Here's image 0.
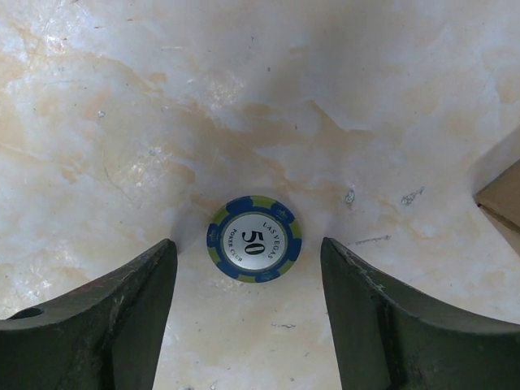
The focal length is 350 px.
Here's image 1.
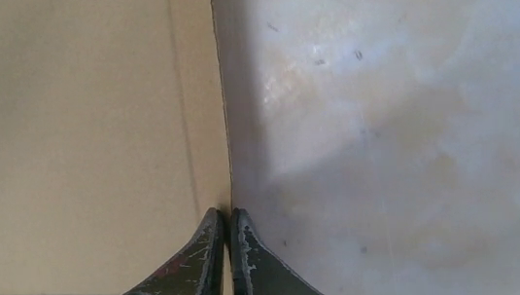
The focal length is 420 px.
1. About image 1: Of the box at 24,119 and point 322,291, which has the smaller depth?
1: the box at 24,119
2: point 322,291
2
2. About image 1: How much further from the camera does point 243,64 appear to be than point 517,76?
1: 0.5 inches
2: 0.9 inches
2
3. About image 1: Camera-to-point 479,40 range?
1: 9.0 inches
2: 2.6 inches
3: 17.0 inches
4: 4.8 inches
4
